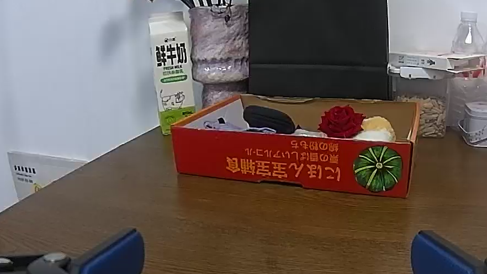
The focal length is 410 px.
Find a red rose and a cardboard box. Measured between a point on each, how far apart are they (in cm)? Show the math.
Red rose: at (340, 122), depth ≈ 54.3 cm
Cardboard box: at (312, 162), depth ≈ 50.4 cm
Difference across the image ≈ 6.4 cm
Depth difference = 54.3 - 50.4 = 3.9 cm
Distance = √(difference across the image² + depth difference²) = √(6.4² + 3.9²) = 7.5 cm
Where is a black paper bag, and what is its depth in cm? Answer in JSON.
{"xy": [319, 10], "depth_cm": 68.9}
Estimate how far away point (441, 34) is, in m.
0.739
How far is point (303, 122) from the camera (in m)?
0.734
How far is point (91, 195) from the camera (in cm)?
52.1
